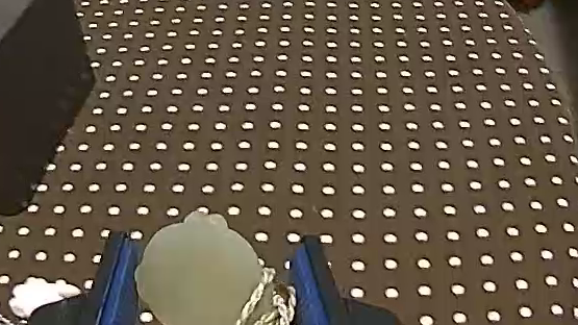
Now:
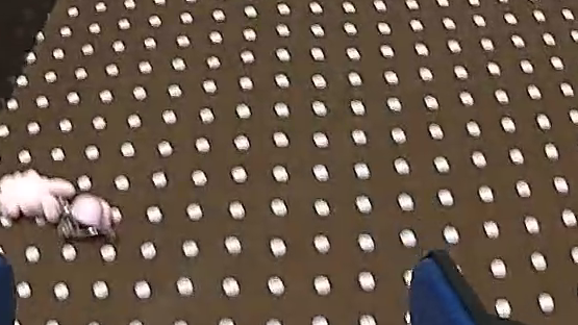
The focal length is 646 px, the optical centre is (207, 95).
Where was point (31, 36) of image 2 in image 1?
[53, 147]
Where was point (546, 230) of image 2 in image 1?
out of view
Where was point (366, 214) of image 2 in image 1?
out of view
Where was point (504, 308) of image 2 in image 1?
out of view
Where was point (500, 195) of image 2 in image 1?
[439, 322]
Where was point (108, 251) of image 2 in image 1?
out of view
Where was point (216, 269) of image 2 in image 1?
out of view
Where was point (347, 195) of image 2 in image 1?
hidden
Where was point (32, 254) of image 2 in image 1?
out of view
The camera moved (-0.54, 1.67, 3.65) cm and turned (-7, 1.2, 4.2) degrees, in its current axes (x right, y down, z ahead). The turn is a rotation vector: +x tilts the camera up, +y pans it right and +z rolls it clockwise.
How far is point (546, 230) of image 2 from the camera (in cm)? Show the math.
Match in image 1: out of view, so can't triangulate
Depth by eye: about 15.6 cm
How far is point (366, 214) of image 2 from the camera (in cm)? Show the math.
Match in image 1: out of view, so can't triangulate
Depth by eye: about 17.1 cm
